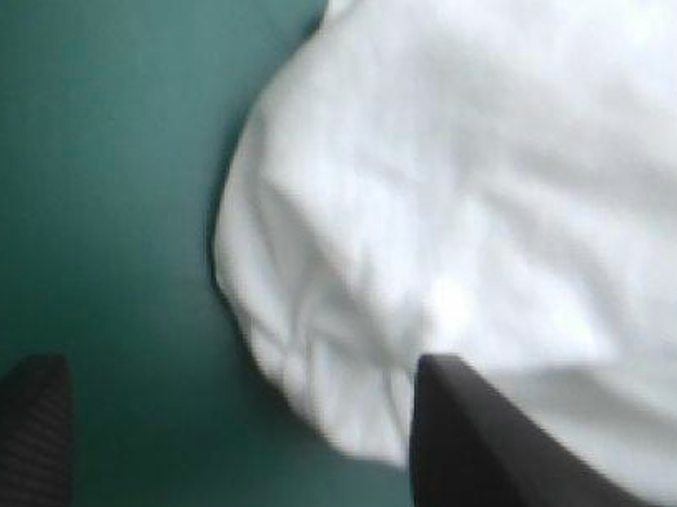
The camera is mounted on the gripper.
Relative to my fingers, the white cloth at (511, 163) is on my right.
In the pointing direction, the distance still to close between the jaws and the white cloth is 52 mm.
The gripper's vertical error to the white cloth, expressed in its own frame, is 21 mm up.
